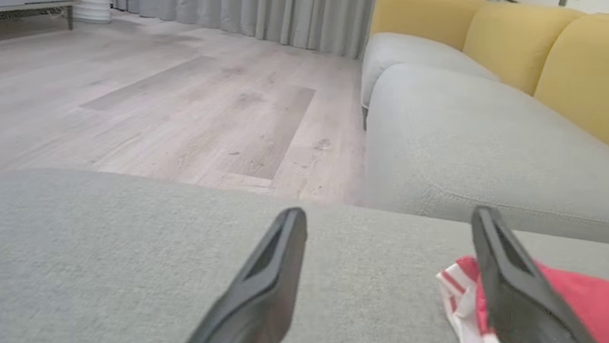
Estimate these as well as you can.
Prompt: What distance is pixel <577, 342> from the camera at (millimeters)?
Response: 58 mm

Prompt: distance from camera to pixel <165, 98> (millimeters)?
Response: 1828 mm

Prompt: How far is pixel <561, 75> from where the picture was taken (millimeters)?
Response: 1323 mm

